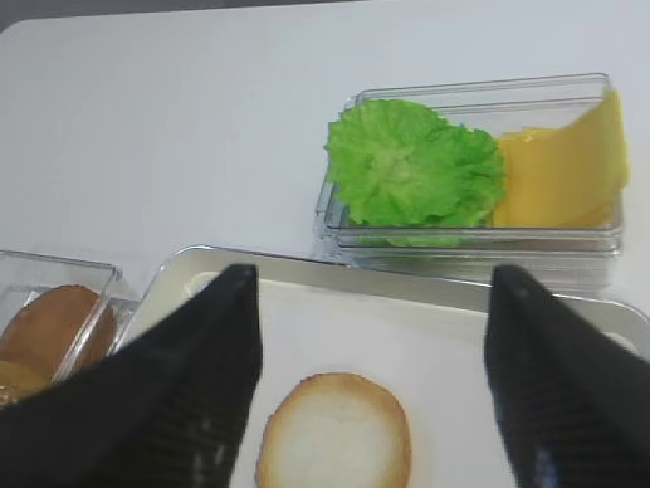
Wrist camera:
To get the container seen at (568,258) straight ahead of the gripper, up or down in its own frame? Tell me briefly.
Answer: It's down.
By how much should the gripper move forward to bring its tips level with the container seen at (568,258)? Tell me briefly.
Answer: 24.1 centimetres from the fingertips.
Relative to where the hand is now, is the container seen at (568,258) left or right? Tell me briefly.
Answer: Right, that's it.
